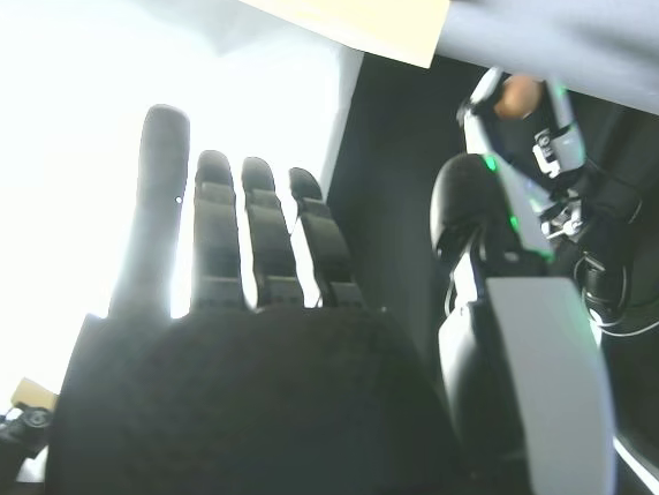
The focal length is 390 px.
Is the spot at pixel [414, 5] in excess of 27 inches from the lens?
no
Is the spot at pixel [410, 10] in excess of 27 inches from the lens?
no
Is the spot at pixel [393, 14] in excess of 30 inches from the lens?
no
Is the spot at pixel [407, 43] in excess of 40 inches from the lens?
no
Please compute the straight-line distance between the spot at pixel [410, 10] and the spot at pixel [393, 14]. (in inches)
around 1.0 inches
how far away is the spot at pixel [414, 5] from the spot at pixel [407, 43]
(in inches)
around 1.3 inches
